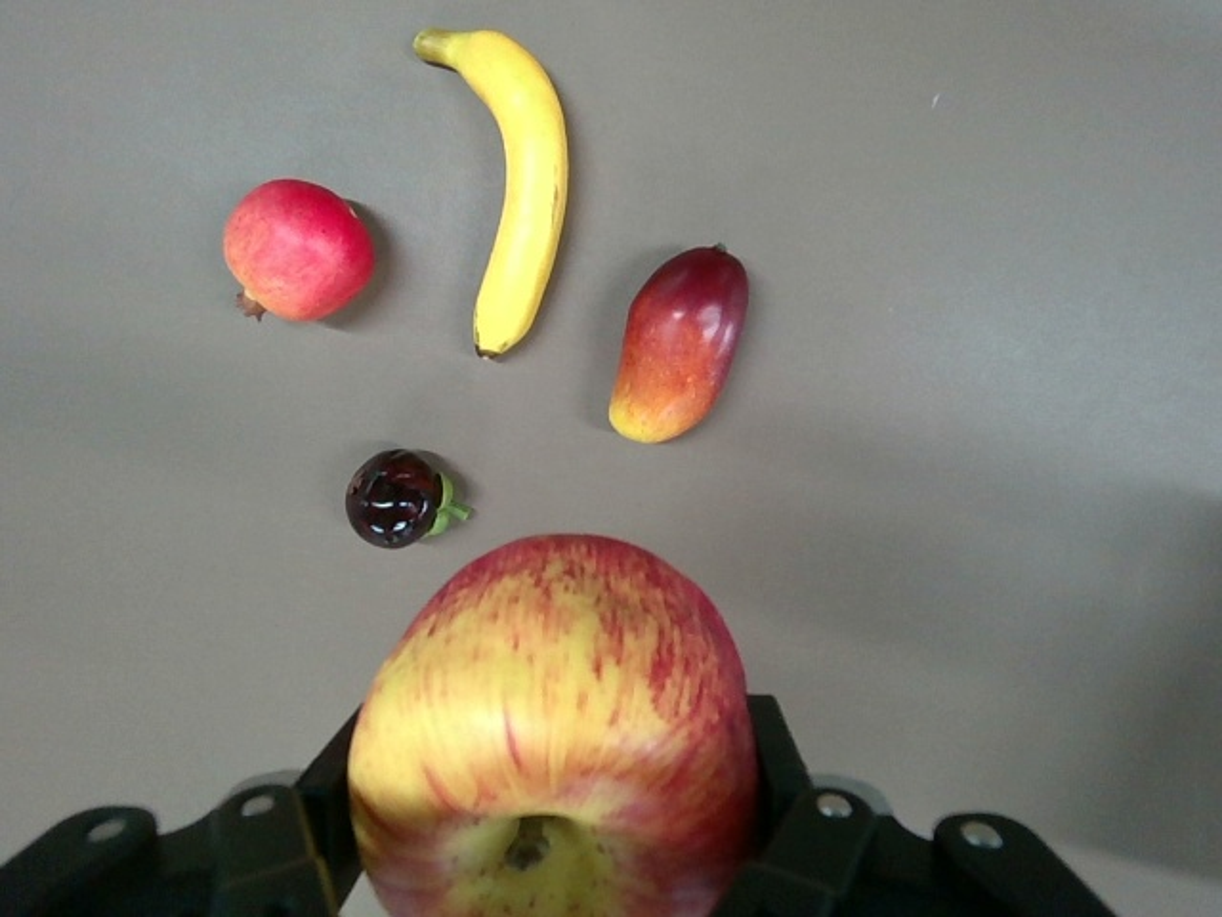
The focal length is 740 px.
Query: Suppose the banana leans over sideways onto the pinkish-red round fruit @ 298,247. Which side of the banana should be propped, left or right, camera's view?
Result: left
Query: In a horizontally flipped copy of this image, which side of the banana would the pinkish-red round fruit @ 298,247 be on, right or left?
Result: right
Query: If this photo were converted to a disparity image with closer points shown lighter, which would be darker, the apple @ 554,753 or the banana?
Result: the banana
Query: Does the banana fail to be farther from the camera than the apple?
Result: no
